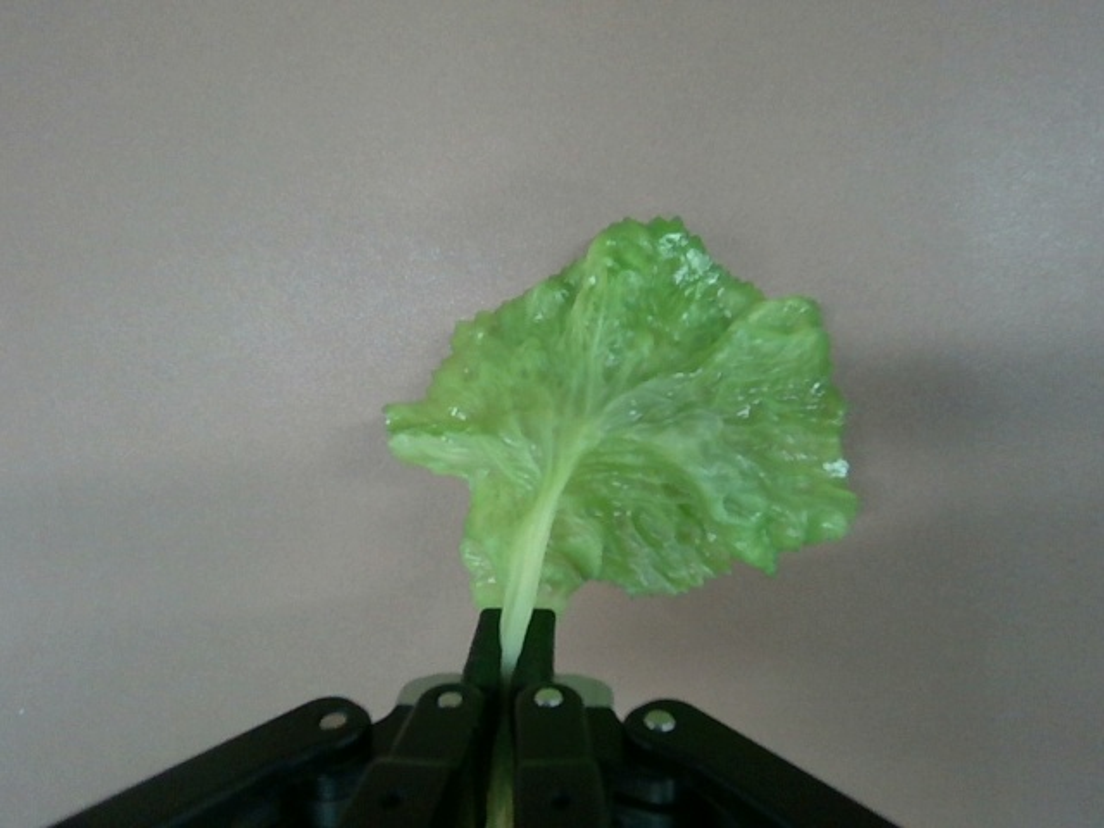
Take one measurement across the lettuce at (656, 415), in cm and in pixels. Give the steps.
True size ~ 9.7 cm
Edges: (469, 509), (823, 333)
Size in the image = sqrt((823 - 469)**2 + (509 - 333)**2) = 395 px
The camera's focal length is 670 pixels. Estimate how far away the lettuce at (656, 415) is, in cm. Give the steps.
Distance = focal length * true size / size in the image = 670 * 9.7 / 395 = 16.5 cm
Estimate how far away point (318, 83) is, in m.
0.22
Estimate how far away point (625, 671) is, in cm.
22.3
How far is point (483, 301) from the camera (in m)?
0.22
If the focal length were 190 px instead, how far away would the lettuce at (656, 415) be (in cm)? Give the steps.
Distance = focal length * true size / size in the image = 190 * 9.7 / 395 = 4.7 cm
